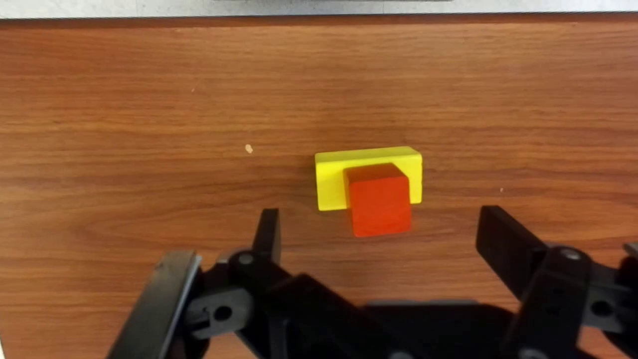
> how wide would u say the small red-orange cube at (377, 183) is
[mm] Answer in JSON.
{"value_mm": 31}
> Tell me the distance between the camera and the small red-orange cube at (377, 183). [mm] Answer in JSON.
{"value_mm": 181}
